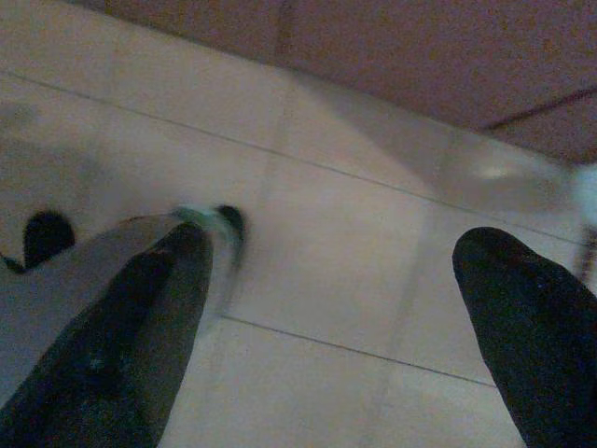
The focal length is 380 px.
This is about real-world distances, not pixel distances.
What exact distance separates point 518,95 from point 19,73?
0.711 m

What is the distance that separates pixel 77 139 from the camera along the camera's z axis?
60.0cm

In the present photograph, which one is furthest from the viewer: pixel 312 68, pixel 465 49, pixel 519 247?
pixel 312 68

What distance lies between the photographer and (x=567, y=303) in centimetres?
6.5

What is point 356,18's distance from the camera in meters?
0.389

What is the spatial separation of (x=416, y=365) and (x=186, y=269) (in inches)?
26.28

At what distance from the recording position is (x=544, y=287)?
2.70 inches

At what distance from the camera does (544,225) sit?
2.154 feet

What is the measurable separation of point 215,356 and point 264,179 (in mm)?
307

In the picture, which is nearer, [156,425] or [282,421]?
[156,425]

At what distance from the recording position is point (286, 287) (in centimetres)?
63.8

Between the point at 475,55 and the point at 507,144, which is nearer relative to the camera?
the point at 475,55

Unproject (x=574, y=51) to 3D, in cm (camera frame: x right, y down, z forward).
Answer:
(24.8, -14.9, 33.7)

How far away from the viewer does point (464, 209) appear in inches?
25.44

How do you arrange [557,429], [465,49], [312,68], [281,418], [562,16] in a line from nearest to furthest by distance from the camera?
1. [557,429]
2. [562,16]
3. [465,49]
4. [312,68]
5. [281,418]

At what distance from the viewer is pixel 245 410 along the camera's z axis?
2.104 feet

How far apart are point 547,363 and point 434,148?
62.2cm

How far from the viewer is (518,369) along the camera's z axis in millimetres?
73

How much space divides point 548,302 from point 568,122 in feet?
1.705

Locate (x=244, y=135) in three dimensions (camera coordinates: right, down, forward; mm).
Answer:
(-85, -135, 619)

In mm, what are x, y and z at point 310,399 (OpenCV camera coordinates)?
(23, 310, 649)

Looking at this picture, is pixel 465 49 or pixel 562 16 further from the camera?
pixel 465 49

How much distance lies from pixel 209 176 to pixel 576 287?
59.1 centimetres
